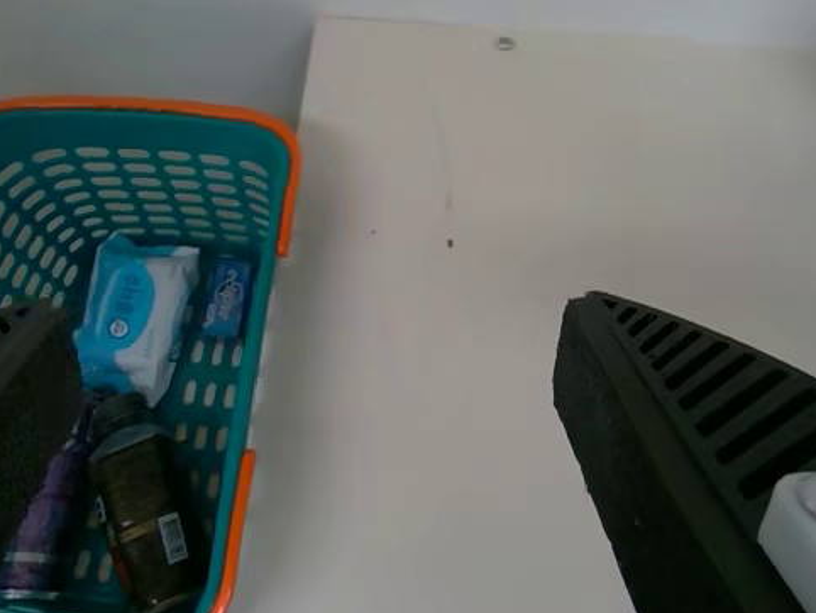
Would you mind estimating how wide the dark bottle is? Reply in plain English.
Something like 6.2 cm.
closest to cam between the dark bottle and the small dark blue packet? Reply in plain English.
Pretty sure it's the dark bottle.
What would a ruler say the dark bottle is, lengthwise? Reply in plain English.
That's around 16.2 cm.
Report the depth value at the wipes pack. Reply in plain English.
It's 56.2 cm away.
